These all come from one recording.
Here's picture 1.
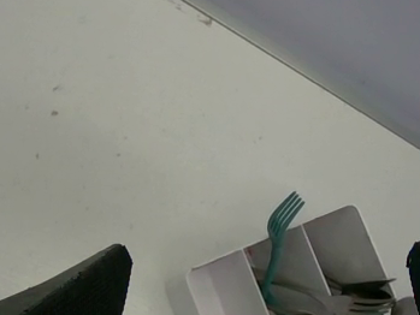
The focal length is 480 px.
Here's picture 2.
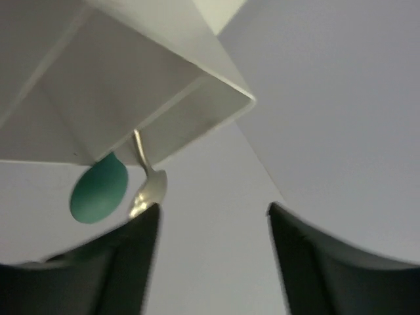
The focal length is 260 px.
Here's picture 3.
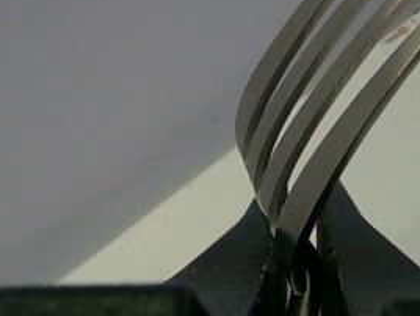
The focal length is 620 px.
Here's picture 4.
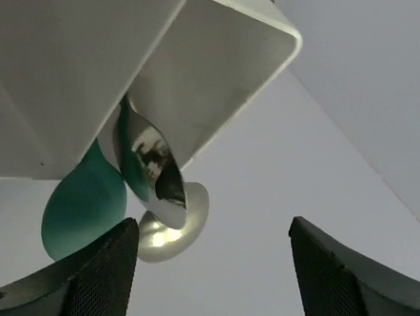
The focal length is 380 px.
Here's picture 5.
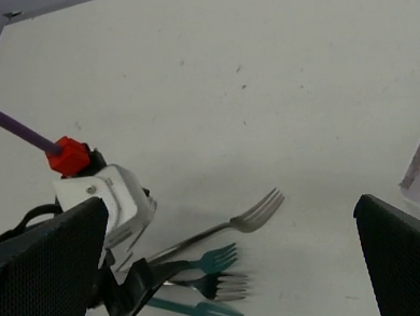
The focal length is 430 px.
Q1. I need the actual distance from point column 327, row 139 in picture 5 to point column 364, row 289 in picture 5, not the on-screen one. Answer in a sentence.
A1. The distance separating point column 327, row 139 in picture 5 and point column 364, row 289 in picture 5 is roughly 143 mm.

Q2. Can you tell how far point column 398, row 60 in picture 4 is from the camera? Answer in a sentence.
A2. Point column 398, row 60 in picture 4 sits 402 mm from the camera.

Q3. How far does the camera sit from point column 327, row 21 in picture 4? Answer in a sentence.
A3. Measured from the camera, point column 327, row 21 in picture 4 is 451 mm away.

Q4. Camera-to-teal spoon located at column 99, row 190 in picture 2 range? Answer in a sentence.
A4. Along the camera's viewing axis, the teal spoon located at column 99, row 190 in picture 2 is 157 mm out.

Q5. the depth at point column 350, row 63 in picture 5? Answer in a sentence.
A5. Point column 350, row 63 in picture 5 has a depth from the camera of 428 mm.

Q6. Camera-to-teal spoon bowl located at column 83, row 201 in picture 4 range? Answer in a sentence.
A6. The z-distance from the camera to the teal spoon bowl located at column 83, row 201 in picture 4 is 147 mm.

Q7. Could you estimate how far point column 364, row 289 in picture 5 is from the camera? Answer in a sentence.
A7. The distance from the camera to point column 364, row 289 in picture 5 is 347 mm.

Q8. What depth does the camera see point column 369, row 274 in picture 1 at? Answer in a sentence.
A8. The estimated depth of point column 369, row 274 in picture 1 from the camera is 394 mm.

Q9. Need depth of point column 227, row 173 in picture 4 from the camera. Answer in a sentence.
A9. Judging by eye, point column 227, row 173 in picture 4 is 474 mm from the camera.

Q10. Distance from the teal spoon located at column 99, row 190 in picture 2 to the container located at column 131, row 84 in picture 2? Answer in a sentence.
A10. In the real scene, the container located at column 131, row 84 in picture 2 and the teal spoon located at column 99, row 190 in picture 2 are separated by 69 mm, point to point.

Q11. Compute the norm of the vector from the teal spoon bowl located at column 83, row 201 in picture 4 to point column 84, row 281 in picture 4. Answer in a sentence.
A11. From the teal spoon bowl located at column 83, row 201 in picture 4 to point column 84, row 281 in picture 4 it is 71 mm.

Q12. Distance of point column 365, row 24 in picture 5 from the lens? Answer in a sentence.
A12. The camera is separated from point column 365, row 24 in picture 5 by 434 mm.

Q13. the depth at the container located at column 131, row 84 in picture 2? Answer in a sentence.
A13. Relative to the camera, the container located at column 131, row 84 in picture 2 sits at a depth of 129 mm.

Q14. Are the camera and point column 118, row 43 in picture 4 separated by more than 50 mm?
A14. Yes.

